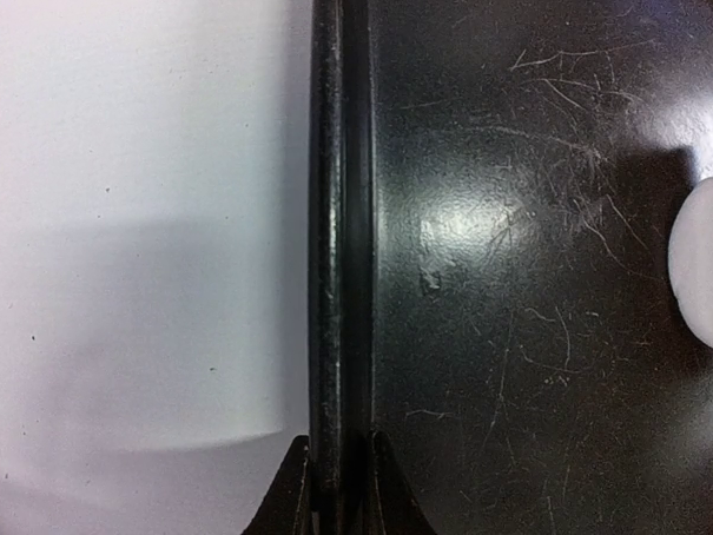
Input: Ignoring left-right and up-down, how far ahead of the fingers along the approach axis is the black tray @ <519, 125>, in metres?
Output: 0.042 m
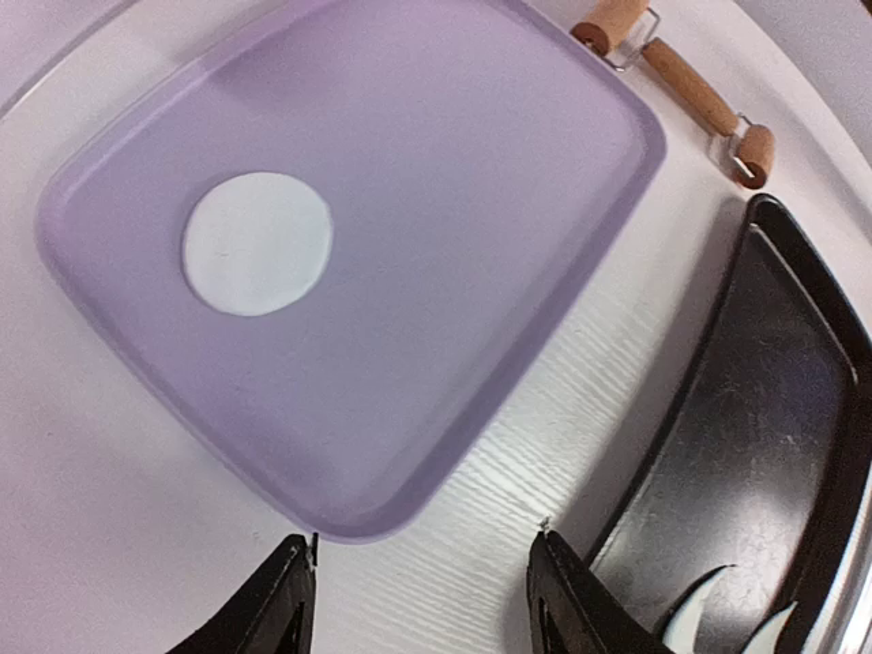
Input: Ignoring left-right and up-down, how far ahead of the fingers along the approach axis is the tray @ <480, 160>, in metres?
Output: 0.175 m
